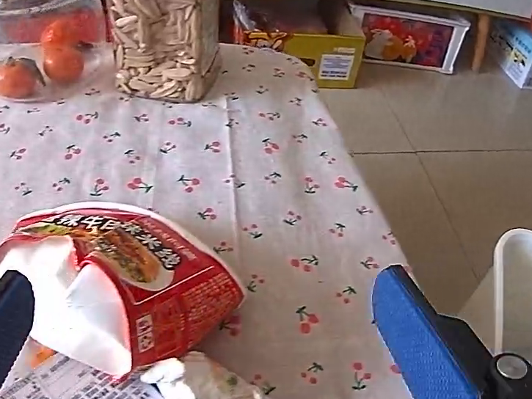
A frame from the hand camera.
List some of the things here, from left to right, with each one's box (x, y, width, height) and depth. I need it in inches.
1. orange fruit: [40, 18, 40, 30], 14.9 in
2. orange fruit: [43, 44, 41, 41], 15.5 in

